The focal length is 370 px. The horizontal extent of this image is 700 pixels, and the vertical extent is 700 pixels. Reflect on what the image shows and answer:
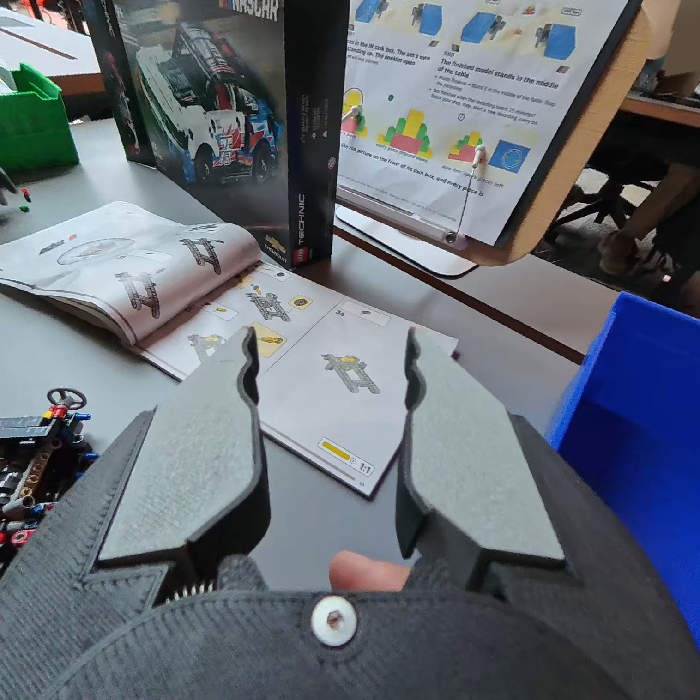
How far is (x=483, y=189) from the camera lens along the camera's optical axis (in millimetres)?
398

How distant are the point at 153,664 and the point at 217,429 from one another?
4.6 centimetres

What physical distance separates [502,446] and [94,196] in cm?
67.1

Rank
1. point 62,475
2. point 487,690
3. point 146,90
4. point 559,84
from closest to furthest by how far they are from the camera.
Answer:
point 487,690 → point 62,475 → point 559,84 → point 146,90

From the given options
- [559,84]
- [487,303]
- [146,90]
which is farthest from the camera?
[146,90]

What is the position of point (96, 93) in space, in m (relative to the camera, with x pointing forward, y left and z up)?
(0.781, 0.531, 0.534)

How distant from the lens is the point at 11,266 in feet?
1.346

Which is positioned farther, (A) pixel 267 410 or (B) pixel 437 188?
(B) pixel 437 188

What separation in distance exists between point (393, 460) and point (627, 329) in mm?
216

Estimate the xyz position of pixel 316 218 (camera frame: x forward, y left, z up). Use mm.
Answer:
(437, 39, 150)

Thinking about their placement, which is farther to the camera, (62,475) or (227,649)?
(62,475)

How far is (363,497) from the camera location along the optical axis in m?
0.267

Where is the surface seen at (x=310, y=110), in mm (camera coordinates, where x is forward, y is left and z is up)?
(355, 37, 221)

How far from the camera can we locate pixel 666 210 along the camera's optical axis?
168.5 centimetres

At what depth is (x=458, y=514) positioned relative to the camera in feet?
0.222

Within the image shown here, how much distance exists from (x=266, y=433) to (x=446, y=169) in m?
0.332

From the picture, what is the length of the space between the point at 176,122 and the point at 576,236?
2185 mm

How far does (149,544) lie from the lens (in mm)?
60

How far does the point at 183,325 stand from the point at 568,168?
399mm

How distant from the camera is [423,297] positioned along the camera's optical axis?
0.450 m

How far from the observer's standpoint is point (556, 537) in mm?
65

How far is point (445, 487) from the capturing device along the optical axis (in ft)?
0.239

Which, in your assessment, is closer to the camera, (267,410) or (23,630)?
(23,630)
